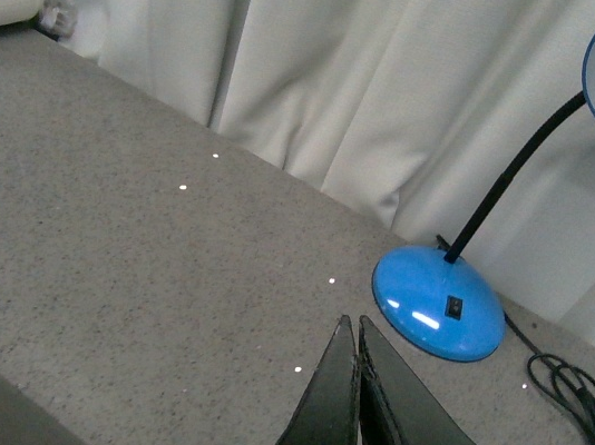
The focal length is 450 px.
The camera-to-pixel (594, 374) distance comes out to 0.42 m.
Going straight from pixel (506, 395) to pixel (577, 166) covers 0.22 m.
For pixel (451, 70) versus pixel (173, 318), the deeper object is pixel (451, 70).
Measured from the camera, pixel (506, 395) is 0.38 m away.
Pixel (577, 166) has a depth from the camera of 0.40 m.
